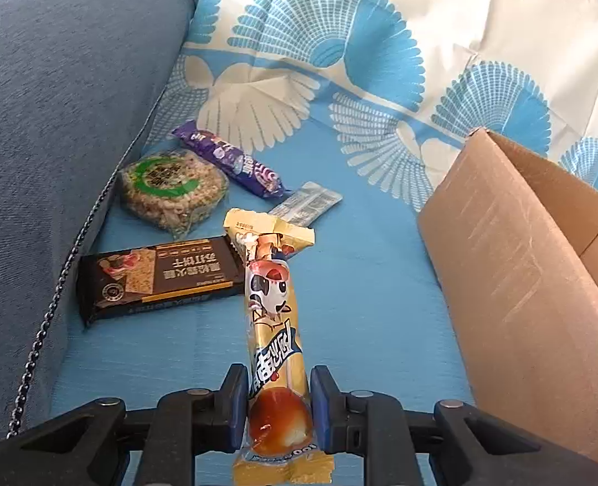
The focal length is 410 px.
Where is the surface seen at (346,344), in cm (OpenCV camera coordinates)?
(3.3, 7.0, 27.8)

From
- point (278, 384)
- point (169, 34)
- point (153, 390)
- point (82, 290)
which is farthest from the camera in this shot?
point (169, 34)

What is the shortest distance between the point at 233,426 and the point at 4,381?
105mm

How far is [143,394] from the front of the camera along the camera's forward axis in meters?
0.20

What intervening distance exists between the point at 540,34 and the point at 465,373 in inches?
23.11

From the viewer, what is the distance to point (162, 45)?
0.33 m

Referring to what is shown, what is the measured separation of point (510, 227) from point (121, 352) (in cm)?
28.8

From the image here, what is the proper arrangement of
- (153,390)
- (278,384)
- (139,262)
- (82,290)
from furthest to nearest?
(139,262) > (82,290) > (153,390) > (278,384)

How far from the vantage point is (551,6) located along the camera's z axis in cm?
52.8

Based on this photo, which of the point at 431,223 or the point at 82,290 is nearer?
the point at 82,290

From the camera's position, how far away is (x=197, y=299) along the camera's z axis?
25.6cm

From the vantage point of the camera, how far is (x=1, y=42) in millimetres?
132

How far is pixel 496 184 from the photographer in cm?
31.6

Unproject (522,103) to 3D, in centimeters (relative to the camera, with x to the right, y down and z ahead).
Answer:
(36.5, -23.4, 57.6)

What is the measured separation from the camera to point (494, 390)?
26.2 cm

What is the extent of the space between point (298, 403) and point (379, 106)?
1.529 ft

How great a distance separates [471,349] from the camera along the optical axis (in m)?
0.30

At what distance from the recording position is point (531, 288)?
0.25 metres

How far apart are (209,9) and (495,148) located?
36.4 cm

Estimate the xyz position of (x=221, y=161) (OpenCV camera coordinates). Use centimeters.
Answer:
(-7.0, -7.4, 36.3)

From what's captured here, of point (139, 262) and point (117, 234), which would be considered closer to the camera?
point (139, 262)

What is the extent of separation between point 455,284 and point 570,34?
22.93 inches

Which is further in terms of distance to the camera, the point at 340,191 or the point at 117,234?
the point at 340,191
